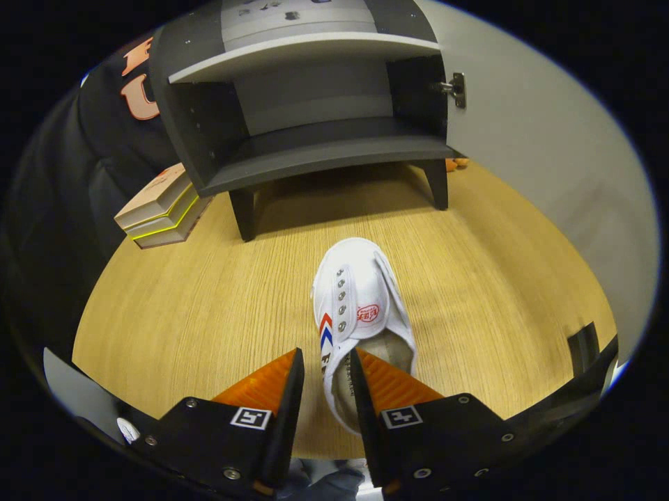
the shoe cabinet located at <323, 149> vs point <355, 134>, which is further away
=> point <355, 134>
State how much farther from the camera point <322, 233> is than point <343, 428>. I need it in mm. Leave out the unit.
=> 174
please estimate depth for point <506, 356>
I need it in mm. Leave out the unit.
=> 149
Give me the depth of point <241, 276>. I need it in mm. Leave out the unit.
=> 268
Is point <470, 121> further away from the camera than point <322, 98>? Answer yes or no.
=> No
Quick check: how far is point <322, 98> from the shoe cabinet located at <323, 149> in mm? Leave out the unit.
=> 257
